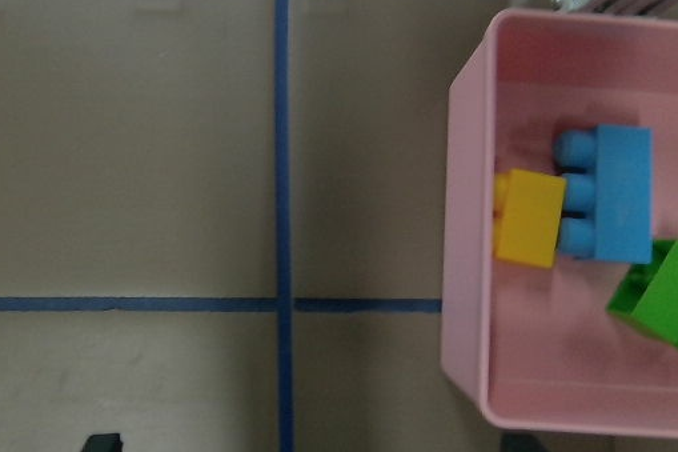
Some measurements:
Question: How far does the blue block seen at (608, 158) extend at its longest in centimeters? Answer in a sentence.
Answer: I'd put the blue block seen at (608, 158) at 9.2 centimetres.

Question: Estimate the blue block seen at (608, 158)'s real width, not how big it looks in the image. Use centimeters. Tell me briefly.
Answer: Somewhere near 5.6 centimetres.

